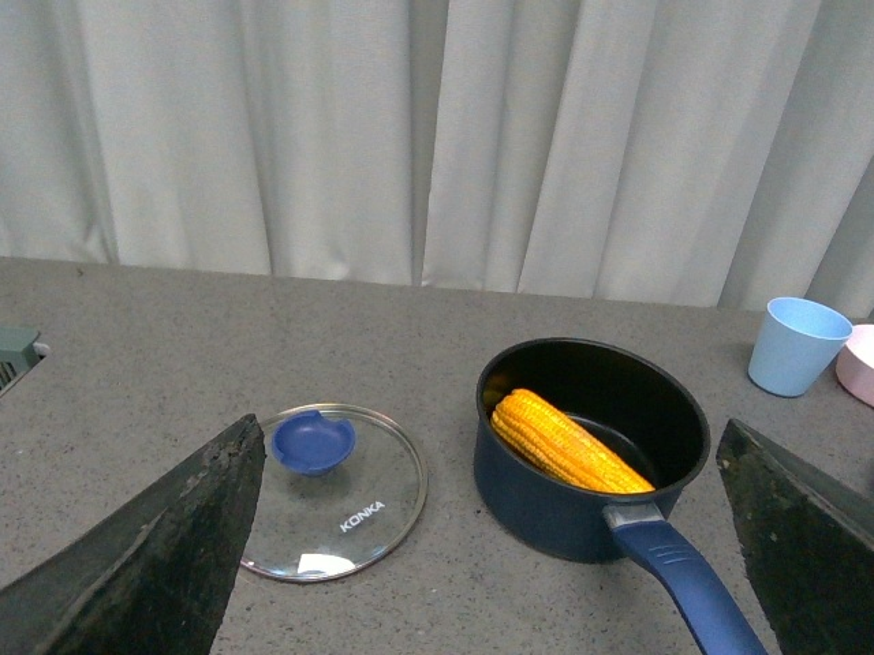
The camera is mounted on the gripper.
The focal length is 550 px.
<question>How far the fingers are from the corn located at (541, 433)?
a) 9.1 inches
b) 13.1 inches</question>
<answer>b</answer>
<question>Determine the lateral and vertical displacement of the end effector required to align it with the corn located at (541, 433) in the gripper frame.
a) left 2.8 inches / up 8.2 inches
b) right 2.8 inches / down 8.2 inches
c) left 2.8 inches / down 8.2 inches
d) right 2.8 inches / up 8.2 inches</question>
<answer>b</answer>
